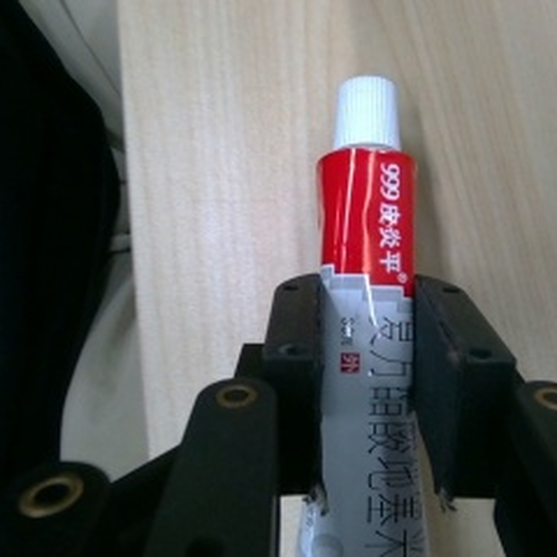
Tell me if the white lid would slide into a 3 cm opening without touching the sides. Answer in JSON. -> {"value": true}
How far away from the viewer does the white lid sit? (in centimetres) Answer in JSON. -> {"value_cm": 9.1}
